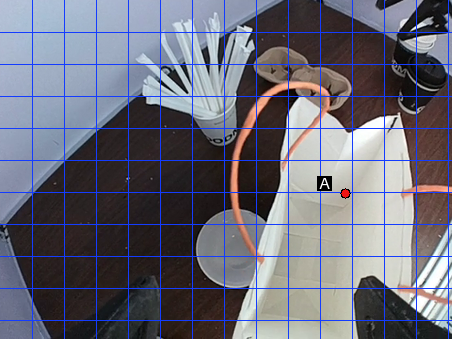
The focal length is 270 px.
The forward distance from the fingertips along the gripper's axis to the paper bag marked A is 26.3 cm.
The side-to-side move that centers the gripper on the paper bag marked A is 13.0 cm to the right.
